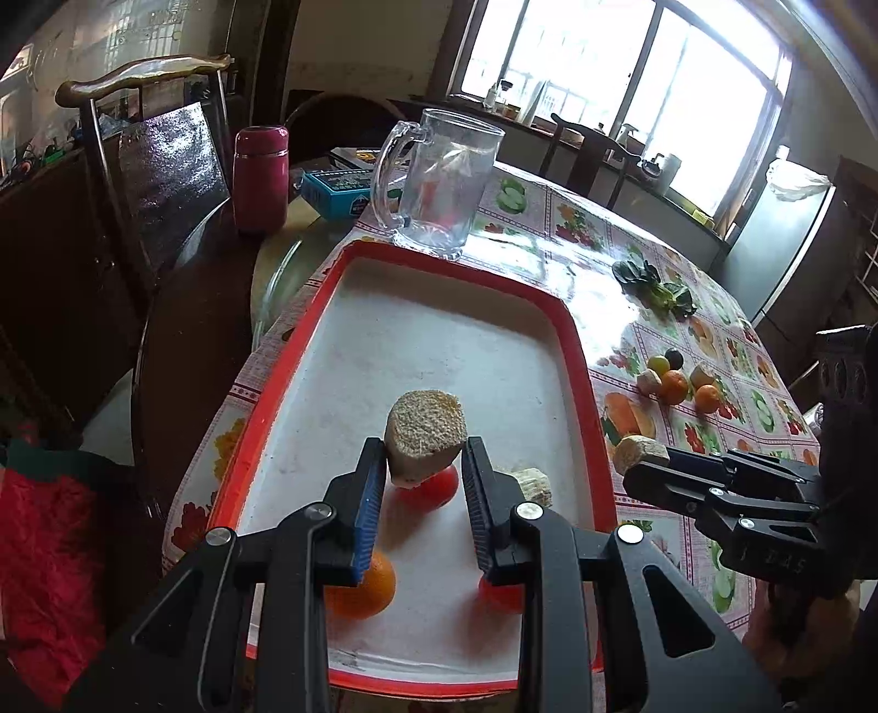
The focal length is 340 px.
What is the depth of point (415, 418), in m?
0.111
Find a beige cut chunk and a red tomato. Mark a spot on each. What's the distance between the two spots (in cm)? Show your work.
Beige cut chunk: at (425, 434), depth ≈ 10.8 cm
Red tomato: at (440, 486), depth ≈ 15.9 cm
Difference in the image plane ≈ 3.9 cm
Depth difference = 15.9 − 10.8 = 5.1 cm
Distance = √(difference in the image plane² + depth difference²) = √(3.9² + 5.1²) = 6.4 cm
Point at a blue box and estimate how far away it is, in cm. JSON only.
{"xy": [336, 194], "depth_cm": 33.5}
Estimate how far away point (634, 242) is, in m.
0.504
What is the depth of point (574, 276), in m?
0.405
